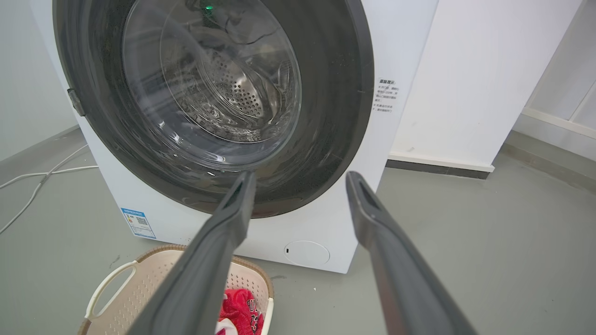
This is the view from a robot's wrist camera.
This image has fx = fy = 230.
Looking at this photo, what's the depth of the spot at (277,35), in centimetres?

About 31.8 centimetres.

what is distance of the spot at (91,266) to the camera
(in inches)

About 23.8 inches.

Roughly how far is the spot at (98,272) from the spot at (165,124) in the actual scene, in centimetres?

About 48.6 centimetres.

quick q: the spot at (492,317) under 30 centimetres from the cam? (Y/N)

N.

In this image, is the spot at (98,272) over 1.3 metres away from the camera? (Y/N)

N.

